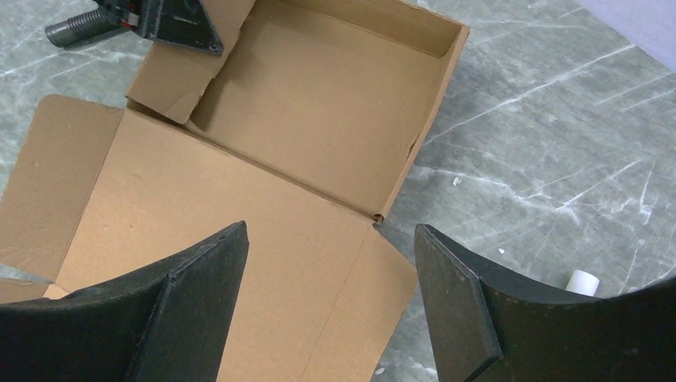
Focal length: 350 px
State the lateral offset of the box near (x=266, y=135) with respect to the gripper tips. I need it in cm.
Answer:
Left by 7.6cm
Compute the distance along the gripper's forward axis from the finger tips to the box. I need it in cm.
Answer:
19.4cm
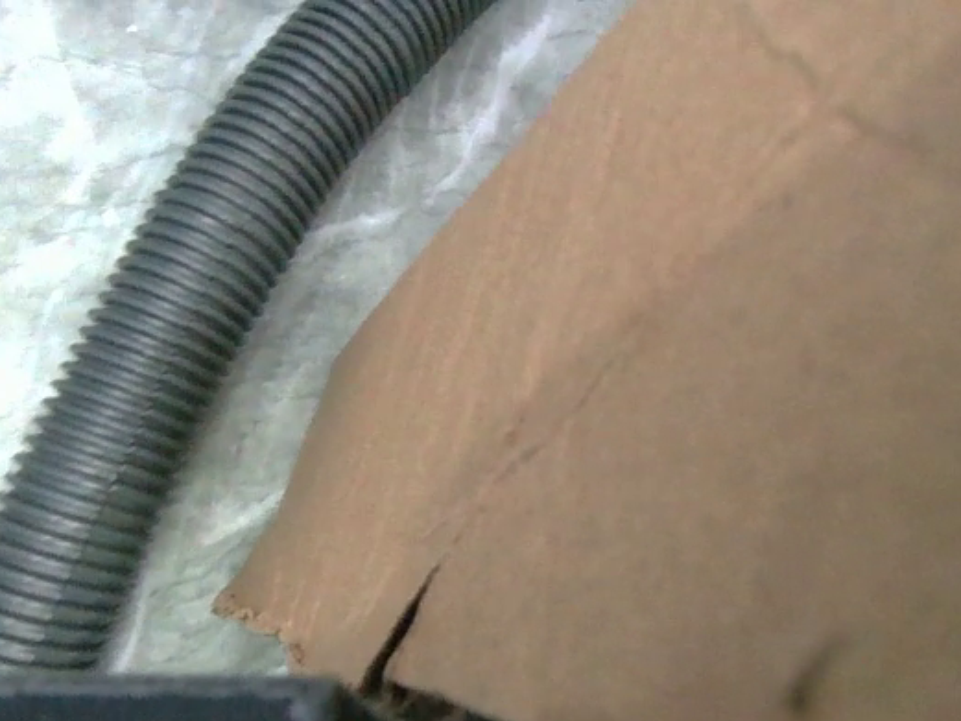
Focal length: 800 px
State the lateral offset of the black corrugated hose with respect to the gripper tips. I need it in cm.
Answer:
Left by 8.3cm
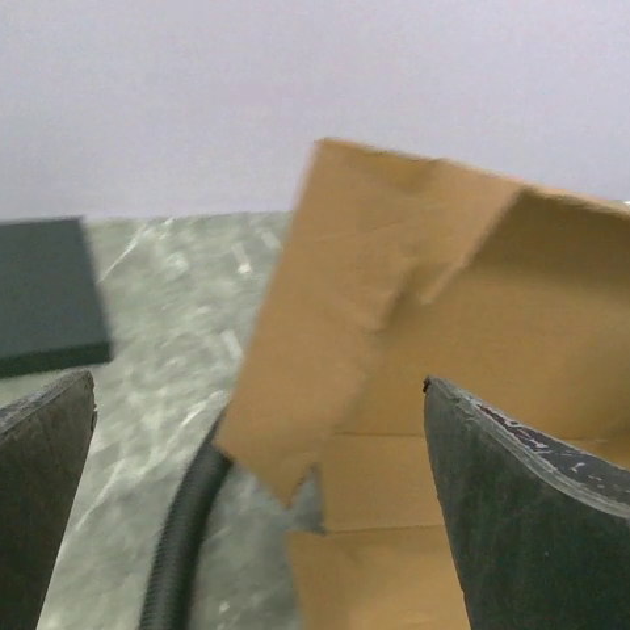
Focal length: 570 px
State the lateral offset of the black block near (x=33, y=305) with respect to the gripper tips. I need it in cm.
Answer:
Left by 18.2cm
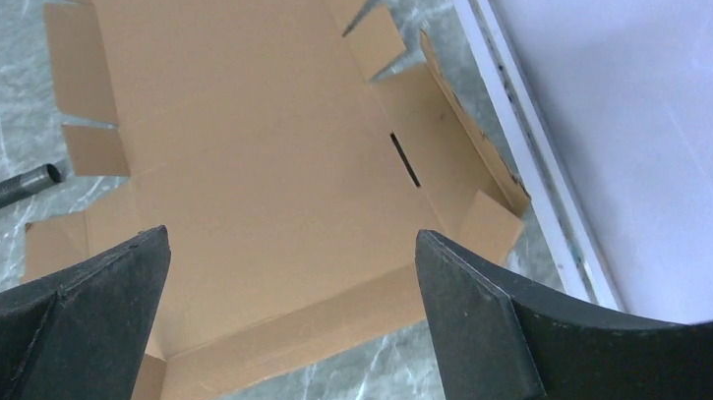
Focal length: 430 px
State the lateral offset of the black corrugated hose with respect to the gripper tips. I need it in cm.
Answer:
Left by 29.3cm
